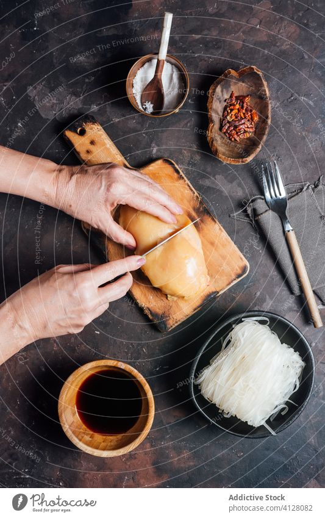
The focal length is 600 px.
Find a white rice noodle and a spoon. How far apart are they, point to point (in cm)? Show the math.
White rice noodle: pixel (252, 374), depth ~ 70.1 cm
Spoon: pixel (155, 82), depth ~ 72.6 cm
Difference in the image plane ~ 36.5 cm
Depth difference = 72.6 - 70.1 = 2.5 cm
Straight-line distance = sqrt(difference in the image plane**2 + depth difference**2) = sqrt(36.5**2 + 2.5**2) = 36.6 cm
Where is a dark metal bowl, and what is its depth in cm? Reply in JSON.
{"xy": [297, 398], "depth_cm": 70.9}
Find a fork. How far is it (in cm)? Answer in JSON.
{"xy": [281, 210], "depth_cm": 74.7}
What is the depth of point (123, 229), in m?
0.713
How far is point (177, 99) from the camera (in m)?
0.747
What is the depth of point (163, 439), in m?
0.747
